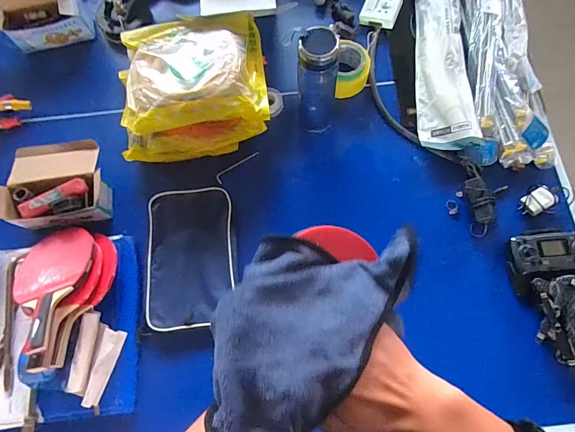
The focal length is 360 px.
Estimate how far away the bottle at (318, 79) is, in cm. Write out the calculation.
Opposite edges: (318, 25), (318, 132)
Real span ≈ 21.0 cm
Span in the image = 132 − 25 = 107 px
Depth = focal length × real span / span in the image = 360 × 21.0 / 107 = 70.7 cm
